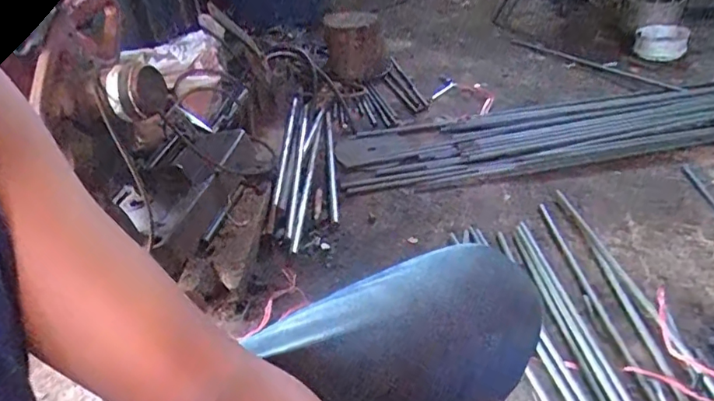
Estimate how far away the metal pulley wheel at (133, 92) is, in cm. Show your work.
Edges: (106, 93), (170, 93)
True size ≈ 12.3 cm
Size in the image = 170 - 106 = 64 px
Focal length ≈ 540 px
Distance from the camera = focal length · true size / size in the image = 540 · 12.3 / 64 = 103.8 cm
